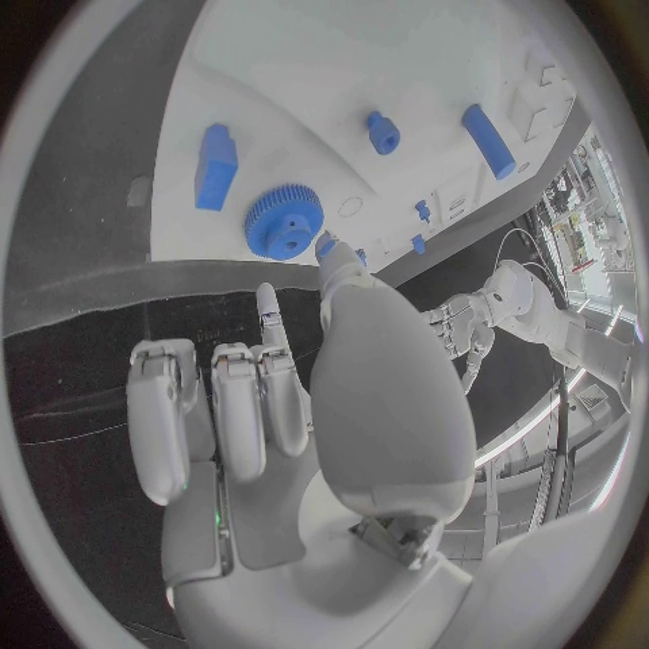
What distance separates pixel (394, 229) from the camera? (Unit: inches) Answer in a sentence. Pixel (394, 229) sits about 8.7 inches away.
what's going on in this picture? a robot hand reaches toward a white board holding several blue parts, with another robot hand off to the right.
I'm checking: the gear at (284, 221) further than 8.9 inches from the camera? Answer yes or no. no
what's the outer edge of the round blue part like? ridged with small teeth
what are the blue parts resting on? a white board
